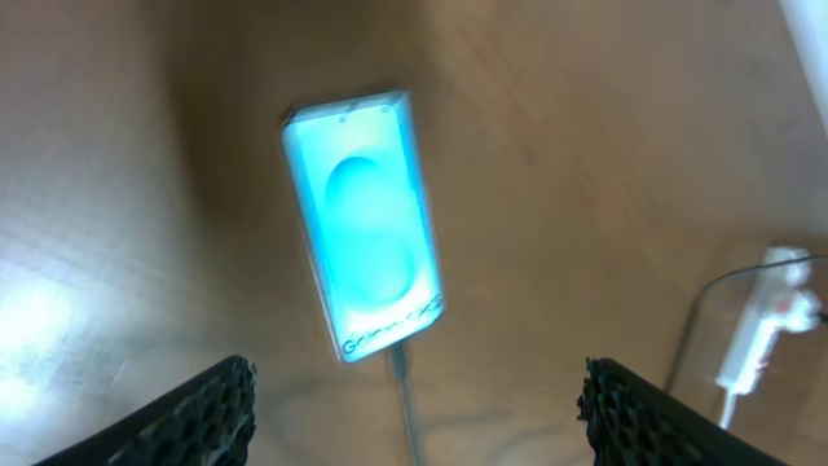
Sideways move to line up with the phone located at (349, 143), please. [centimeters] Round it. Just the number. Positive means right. -4
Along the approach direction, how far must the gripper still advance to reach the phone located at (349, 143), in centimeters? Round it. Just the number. 15
